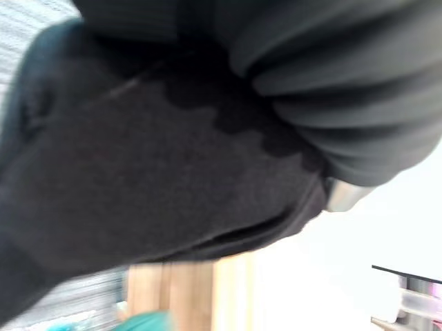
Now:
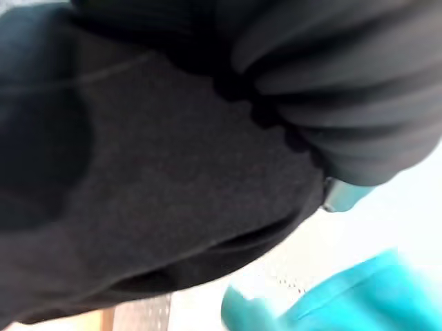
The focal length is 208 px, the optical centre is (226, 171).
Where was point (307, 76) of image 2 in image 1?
on the gripper
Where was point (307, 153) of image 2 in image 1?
on the gripper
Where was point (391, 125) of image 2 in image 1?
on the gripper
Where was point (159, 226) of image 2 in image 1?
on the gripper
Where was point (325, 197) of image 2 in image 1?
on the gripper
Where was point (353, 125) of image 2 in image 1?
on the gripper
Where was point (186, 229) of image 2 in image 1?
on the gripper
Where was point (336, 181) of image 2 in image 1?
on the gripper
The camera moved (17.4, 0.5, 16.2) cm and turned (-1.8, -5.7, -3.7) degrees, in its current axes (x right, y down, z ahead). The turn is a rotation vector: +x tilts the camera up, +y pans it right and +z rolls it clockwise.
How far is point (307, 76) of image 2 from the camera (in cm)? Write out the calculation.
Same point in image 1: it moves with the camera, so can't triangulate
Depth ≈ 5.4 cm
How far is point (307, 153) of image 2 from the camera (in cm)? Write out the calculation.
Same point in image 1: it moves with the camera, so can't triangulate
Depth ≈ 7.2 cm
